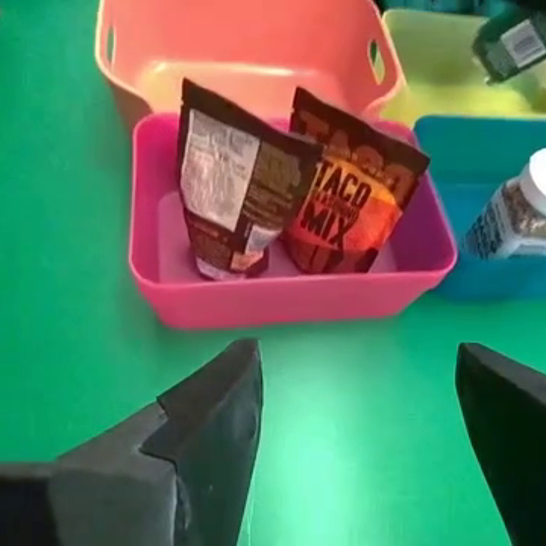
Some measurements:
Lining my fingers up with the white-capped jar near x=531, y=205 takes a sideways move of 4 inches right.
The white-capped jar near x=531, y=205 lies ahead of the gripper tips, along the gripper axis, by 7 inches.
